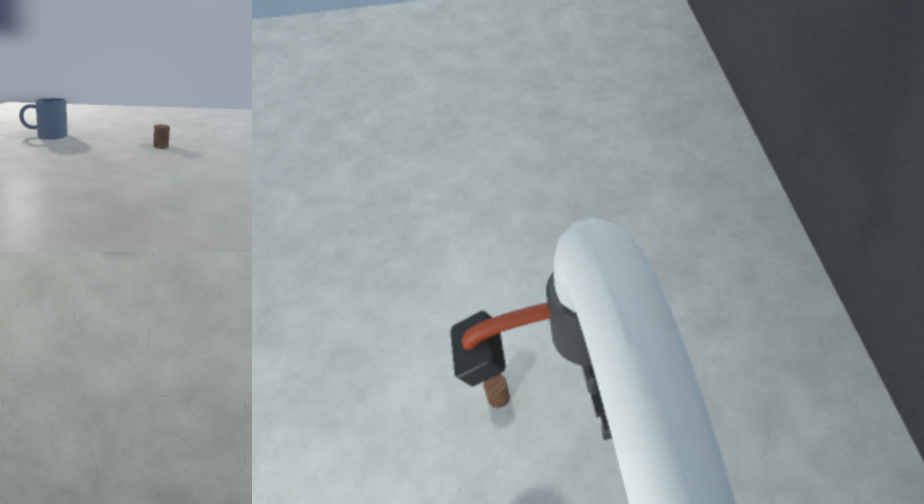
measured depth of the spot at pixel (34, 294) (m)	0.357
the spot at pixel (178, 312) z-depth (m)	0.357
Euclidean the spot at pixel (99, 458)–the spot at pixel (122, 300) (m)	0.185
real distance the spot at pixel (34, 294) to the spot at pixel (62, 379) (m)	0.090
the spot at pixel (178, 312) to the spot at pixel (6, 293) dist (m)	0.162
depth at the spot at pixel (6, 293) (m)	0.358
measured depth of the spot at pixel (62, 379) (m)	0.395
